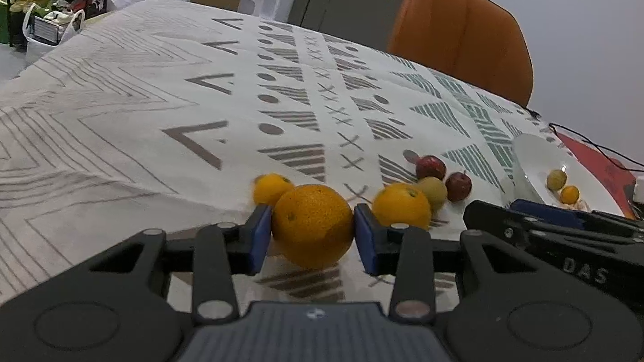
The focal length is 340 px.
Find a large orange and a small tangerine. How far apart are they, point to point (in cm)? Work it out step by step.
Large orange: pixel (312, 225), depth: about 13.3 cm
Small tangerine: pixel (271, 187), depth: about 18.5 cm
Gap across the image: about 2.4 cm
Depth gap = 18.5 - 13.3 = 5.2 cm
Distance = sqrt(gap across the image^2 + depth gap^2) = sqrt(2.4^2 + 5.2^2) = 5.7 cm
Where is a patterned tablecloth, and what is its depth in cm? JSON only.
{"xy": [91, 110], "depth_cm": 20.2}
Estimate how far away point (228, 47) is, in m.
0.35
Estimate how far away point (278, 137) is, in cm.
24.1
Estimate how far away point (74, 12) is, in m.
1.19
